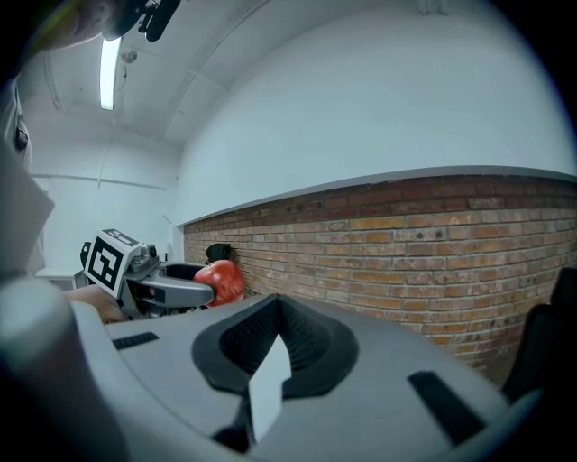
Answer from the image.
The distance between the lens and the apple located at (x=222, y=279) is 17 cm.
Of the two, point (x=306, y=229) and point (x=179, y=251), the one nearest the camera is point (x=306, y=229).
In the comparison between point (x=390, y=293) and point (x=320, y=205), the closer to the camera is point (x=390, y=293).
The z-distance from the camera to point (x=182, y=300) is 14 cm.
